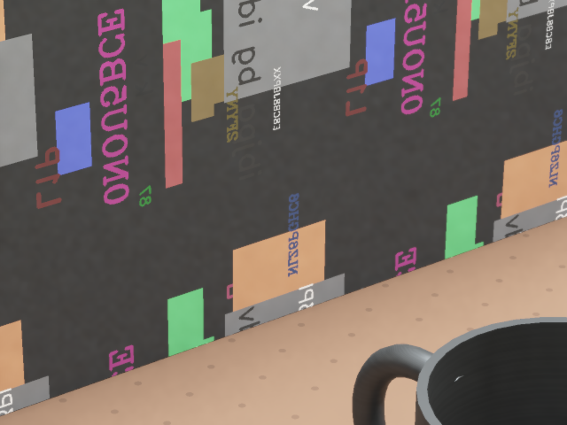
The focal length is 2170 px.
Q: Is the point at (508, 50) farther from the camera than the point at (525, 414)?
A) Yes B) No
A: A) Yes
Q: Is the point at (408, 204) farther from the camera than the point at (23, 158)?
A) Yes B) No
A: A) Yes
Q: how far away is the point at (429, 3) from the camera in this shot
A) 78.2 centimetres B) 46.1 centimetres
A: A) 78.2 centimetres
Q: The point at (303, 204) is less than 50 centimetres from camera, true?
A) No B) Yes
A: A) No
Q: Using depth, how far is the point at (23, 158) from the point at (408, 204)?
A) 8.1 centimetres B) 1.8 centimetres C) 17.4 centimetres D) 3.8 centimetres
A: C) 17.4 centimetres
Q: What's the distance to the point at (232, 152) from the camera position?
A) 75.5 centimetres B) 53.3 centimetres
A: A) 75.5 centimetres
